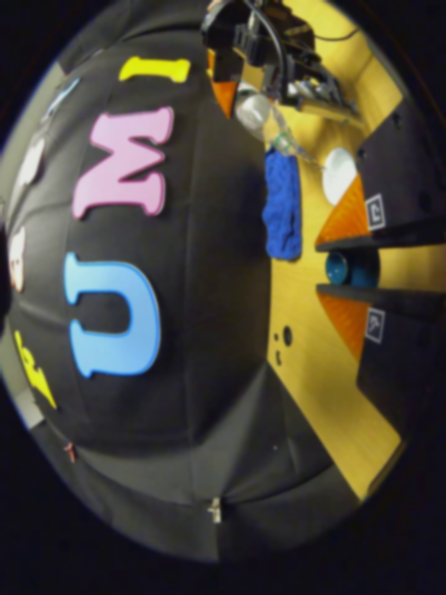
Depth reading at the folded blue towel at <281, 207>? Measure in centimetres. around 42.4 centimeters
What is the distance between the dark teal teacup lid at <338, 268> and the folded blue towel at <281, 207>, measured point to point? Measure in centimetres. around 38.2 centimeters
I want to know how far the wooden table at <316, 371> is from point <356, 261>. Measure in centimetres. around 32.0 centimeters
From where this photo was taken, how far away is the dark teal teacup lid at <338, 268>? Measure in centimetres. around 10.8 centimeters
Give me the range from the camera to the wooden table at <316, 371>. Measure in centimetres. around 33.5 centimeters
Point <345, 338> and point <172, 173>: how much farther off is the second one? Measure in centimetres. around 30.3 centimeters
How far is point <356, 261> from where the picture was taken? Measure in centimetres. around 9.3 centimeters
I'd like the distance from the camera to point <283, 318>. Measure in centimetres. around 51.0 centimeters
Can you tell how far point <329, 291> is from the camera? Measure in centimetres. around 11.7 centimeters
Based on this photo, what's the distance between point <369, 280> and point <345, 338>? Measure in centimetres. around 3.8 centimeters
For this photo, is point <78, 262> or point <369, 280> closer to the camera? point <369, 280>
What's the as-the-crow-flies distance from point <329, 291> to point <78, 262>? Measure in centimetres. around 54.6 centimeters
